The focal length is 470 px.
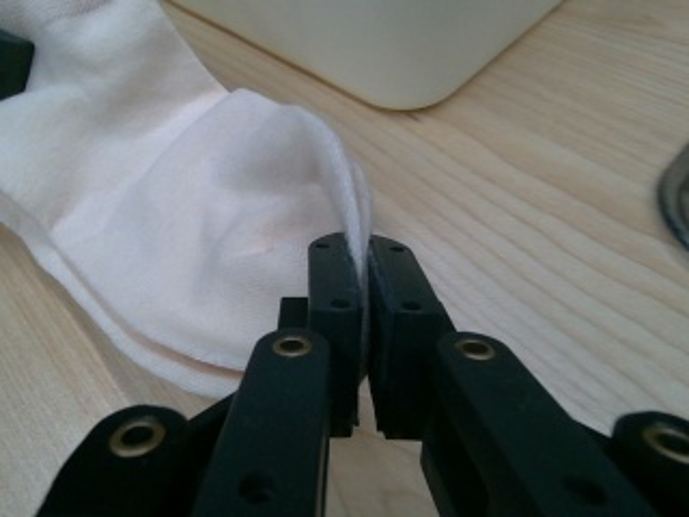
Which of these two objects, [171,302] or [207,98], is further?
[207,98]

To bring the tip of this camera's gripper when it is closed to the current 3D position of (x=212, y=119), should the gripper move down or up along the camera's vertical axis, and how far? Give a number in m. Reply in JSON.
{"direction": "up", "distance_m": 0.053}

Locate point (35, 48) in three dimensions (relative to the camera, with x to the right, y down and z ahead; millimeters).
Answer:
(-101, -69, 147)

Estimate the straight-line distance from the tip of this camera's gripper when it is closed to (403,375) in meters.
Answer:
0.039

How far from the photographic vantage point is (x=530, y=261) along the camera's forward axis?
146mm

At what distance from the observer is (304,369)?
6.4 cm

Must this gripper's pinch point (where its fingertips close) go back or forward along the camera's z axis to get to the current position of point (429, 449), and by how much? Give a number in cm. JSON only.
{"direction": "back", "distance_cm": 3.7}

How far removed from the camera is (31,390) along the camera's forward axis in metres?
0.131

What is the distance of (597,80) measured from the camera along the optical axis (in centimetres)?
19.1

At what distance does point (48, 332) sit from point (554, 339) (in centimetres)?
15.1

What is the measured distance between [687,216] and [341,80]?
5.01 inches

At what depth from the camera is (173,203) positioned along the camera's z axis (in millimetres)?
140

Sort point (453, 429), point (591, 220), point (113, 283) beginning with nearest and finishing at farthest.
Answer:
point (453, 429)
point (113, 283)
point (591, 220)

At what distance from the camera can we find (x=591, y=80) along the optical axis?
0.192 meters

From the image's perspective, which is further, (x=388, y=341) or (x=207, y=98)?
(x=207, y=98)

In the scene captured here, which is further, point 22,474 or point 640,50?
point 640,50

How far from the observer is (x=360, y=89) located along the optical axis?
18.2 cm

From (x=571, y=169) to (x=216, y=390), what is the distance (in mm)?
137

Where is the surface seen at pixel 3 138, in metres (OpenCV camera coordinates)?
(-0.107, -0.037, 0.139)

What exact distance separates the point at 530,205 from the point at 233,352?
0.108 meters

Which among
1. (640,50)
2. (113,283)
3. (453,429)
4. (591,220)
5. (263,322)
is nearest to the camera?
(453,429)

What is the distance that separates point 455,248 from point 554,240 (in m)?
0.031

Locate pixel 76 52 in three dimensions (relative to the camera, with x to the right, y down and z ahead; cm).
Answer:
(-8.6, -6.6, 14.5)

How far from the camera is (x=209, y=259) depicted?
0.123 m

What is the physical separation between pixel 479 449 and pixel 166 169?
0.421ft

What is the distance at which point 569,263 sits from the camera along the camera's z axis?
0.476 ft

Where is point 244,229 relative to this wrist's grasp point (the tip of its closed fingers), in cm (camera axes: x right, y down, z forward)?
(-2.9, -1.4, 1.1)
